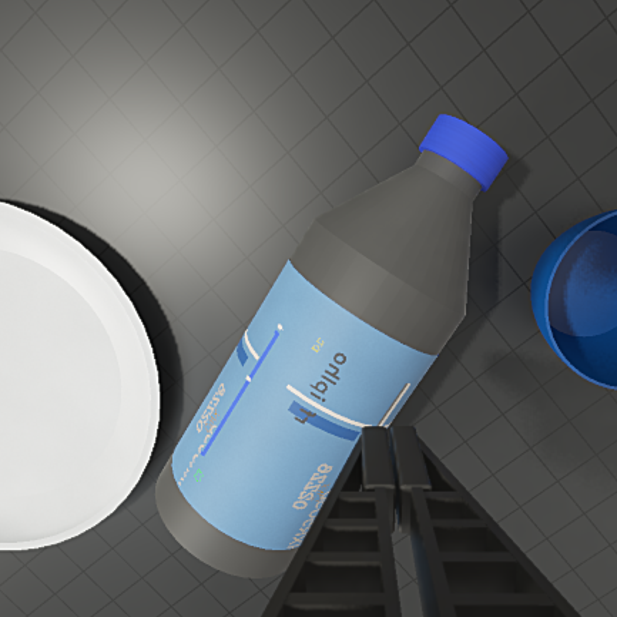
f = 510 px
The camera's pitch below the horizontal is 78 degrees.
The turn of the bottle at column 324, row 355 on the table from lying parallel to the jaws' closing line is 58 degrees.
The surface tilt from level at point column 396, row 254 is 31 degrees.
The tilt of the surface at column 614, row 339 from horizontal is 72 degrees.
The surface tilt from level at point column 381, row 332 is 11 degrees.
